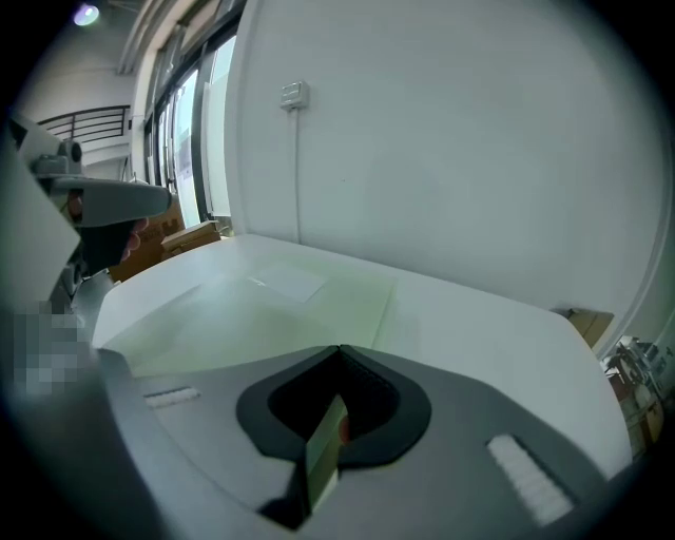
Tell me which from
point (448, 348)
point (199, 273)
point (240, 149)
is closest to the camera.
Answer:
point (448, 348)

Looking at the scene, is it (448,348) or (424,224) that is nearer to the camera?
(448,348)

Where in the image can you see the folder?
[276,306]

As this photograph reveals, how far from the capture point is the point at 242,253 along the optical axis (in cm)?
47.1

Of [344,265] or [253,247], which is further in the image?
[253,247]

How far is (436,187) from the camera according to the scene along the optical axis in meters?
0.355

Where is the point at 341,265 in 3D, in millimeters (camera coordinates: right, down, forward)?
(2, -5, 426)

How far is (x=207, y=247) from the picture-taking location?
1.661ft

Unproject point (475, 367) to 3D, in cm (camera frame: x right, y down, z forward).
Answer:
(19.2, 14.3, 16.3)

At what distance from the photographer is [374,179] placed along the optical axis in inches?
16.05

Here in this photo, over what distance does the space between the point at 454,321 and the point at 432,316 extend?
1.63 inches

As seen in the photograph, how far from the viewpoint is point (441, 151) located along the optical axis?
311mm

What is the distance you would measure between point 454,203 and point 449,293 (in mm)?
239

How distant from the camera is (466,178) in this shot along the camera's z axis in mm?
314

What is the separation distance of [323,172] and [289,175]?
12.9 centimetres

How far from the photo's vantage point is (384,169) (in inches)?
15.18

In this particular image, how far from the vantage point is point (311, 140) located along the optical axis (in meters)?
0.416

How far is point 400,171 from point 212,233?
81.1 cm
